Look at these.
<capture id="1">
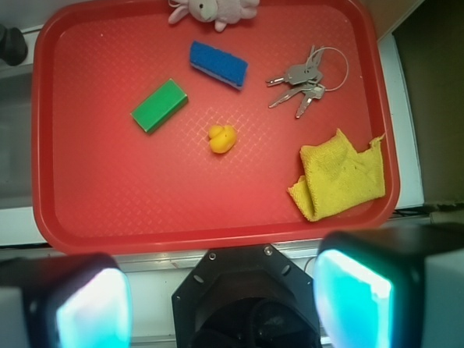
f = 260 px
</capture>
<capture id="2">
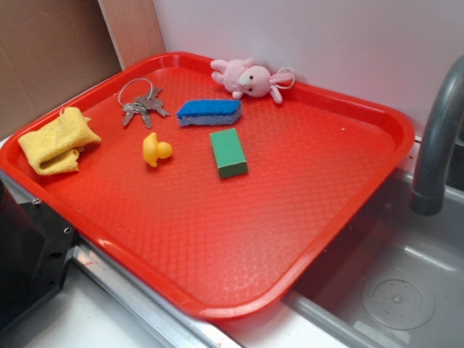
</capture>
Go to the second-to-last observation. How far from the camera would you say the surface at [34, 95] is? 0.276m
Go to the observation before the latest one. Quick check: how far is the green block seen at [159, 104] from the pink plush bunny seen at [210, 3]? 0.127m
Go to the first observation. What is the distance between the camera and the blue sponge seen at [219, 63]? 0.283m
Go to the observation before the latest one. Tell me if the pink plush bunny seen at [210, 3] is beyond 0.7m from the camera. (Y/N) N
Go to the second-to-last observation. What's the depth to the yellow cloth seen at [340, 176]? 0.275m
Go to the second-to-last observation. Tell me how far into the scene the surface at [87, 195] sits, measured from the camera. 0.279m
